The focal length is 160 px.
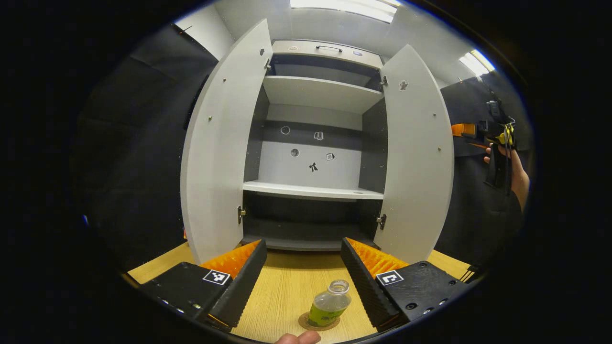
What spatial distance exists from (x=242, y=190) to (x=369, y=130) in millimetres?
575

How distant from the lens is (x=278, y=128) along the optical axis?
66.6cm

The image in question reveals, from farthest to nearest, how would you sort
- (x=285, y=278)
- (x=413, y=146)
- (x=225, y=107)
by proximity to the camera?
1. (x=285, y=278)
2. (x=413, y=146)
3. (x=225, y=107)

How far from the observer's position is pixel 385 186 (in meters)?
0.455

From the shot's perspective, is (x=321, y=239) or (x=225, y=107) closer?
(x=225, y=107)

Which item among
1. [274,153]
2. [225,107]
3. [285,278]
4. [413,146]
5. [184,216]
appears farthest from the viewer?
[274,153]

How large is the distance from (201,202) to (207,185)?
0.115ft

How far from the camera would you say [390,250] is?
13.61 inches

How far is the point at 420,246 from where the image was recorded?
0.788 ft

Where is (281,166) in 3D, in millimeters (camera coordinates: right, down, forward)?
(-109, -36, 683)

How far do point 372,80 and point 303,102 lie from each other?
35.5cm

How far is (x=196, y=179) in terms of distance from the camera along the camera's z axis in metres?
0.185

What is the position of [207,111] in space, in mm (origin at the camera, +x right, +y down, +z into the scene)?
(-154, -111, 185)

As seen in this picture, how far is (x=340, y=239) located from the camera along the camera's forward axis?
487 millimetres

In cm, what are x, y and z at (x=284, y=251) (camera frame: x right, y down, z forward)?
(-8.8, 37.1, 56.4)

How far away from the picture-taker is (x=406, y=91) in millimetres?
321

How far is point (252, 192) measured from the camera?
56.1cm

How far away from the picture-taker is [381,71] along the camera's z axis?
435 mm

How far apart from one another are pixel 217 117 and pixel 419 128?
1.489ft

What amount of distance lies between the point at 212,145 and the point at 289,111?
0.527 m

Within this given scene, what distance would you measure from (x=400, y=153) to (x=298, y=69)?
0.601m

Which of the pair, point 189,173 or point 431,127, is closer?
point 189,173

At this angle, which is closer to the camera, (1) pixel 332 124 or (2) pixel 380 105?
(2) pixel 380 105
